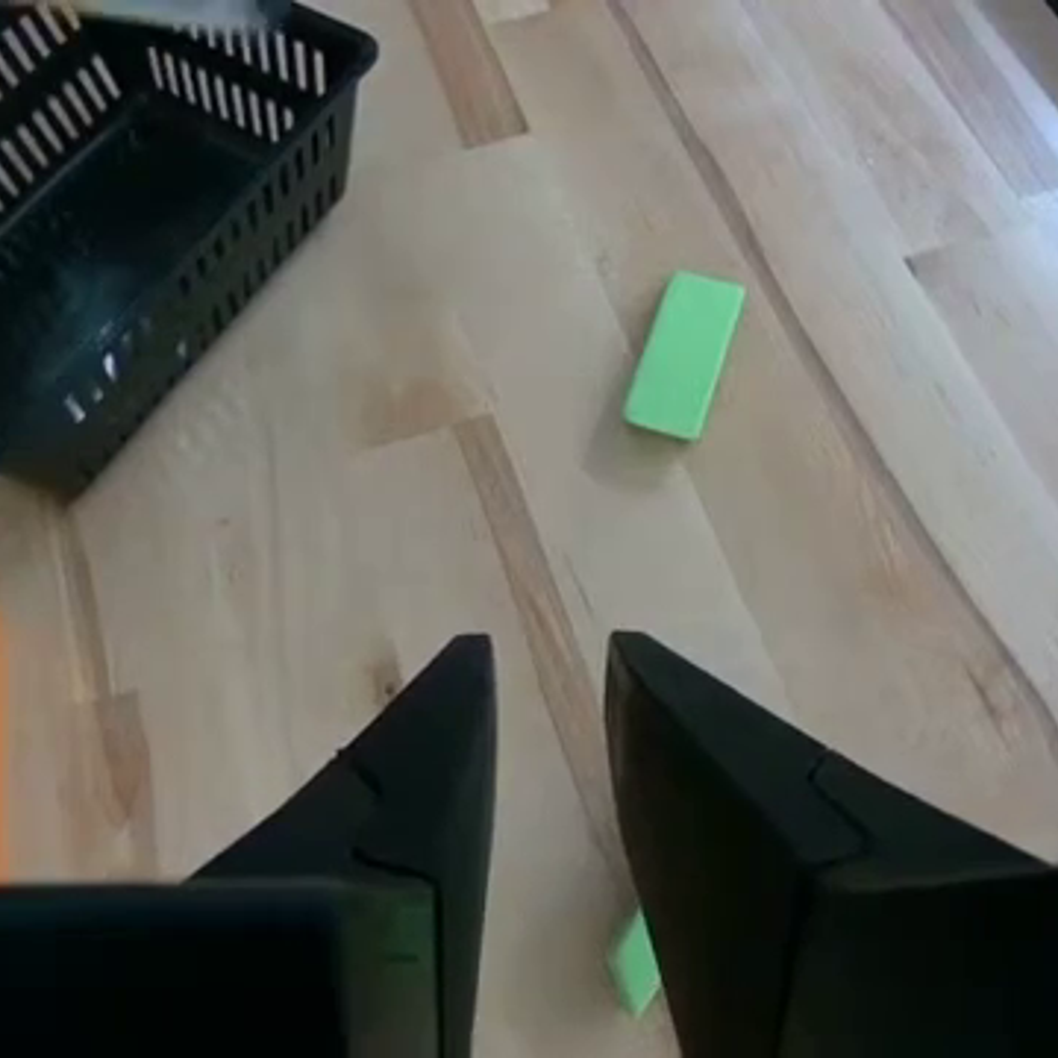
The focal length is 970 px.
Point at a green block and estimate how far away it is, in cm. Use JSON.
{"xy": [697, 318], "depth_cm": 26.9}
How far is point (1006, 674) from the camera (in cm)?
23.3
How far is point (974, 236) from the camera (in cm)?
28.8
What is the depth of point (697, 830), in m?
0.082
